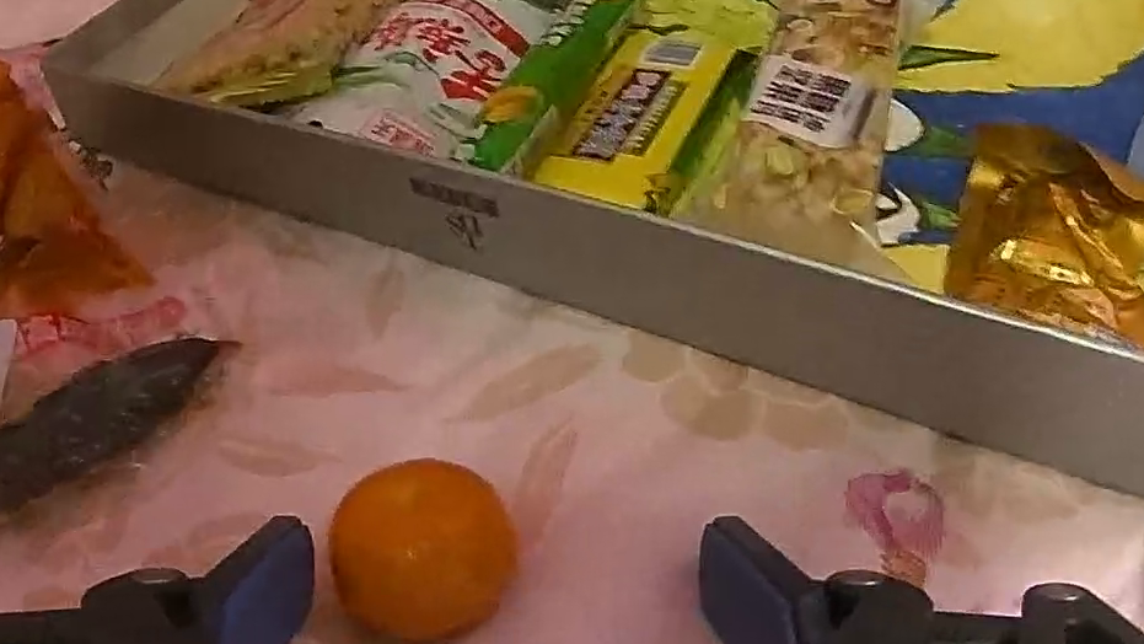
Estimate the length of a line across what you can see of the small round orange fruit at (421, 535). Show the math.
Real size ≈ 3.4 cm
Edges: (410, 460), (438, 643)
Size in pixels = √((438 − 410)² + (643 − 460)²) = 185 px
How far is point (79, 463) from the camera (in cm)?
19.4
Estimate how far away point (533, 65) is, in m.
0.271
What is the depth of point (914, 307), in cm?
15.9
